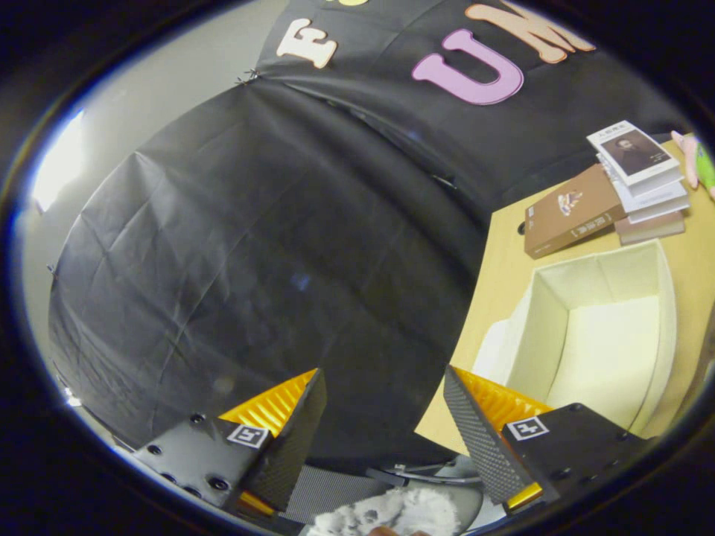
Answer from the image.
[request] brown book visible?
[reply] yes
[request] Give a pixel on a wooden table, and its distance along the optical axis in centimetres.
[reply] (500, 260), 63.9 centimetres
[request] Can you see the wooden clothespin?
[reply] no
